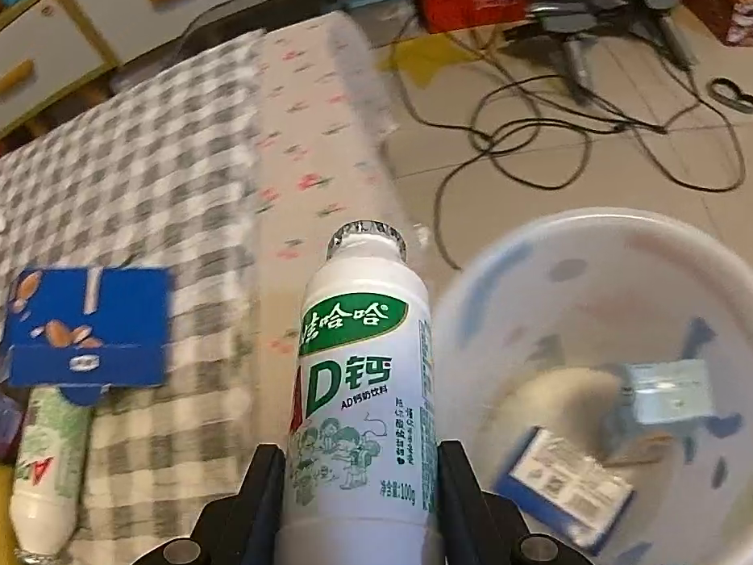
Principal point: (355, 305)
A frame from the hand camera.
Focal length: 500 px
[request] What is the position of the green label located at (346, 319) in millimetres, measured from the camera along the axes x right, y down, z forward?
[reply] -3, -3, 121
